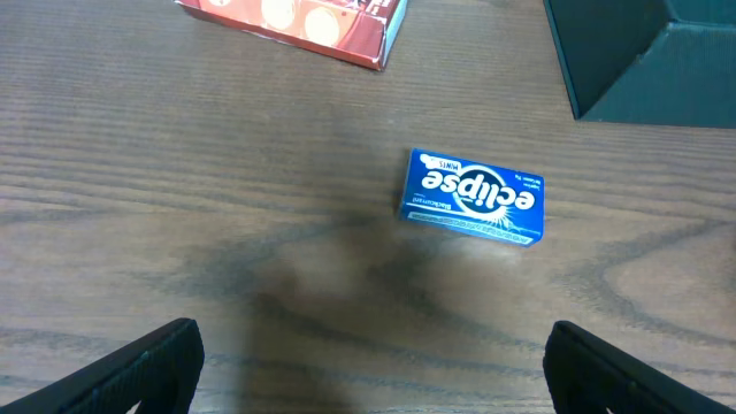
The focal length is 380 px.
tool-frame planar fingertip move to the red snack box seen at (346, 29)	1.4 cm to the left / 7.0 cm up
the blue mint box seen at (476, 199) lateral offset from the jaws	5.7 cm to the right
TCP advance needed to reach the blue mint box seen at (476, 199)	11.0 cm
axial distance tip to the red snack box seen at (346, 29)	18.1 cm
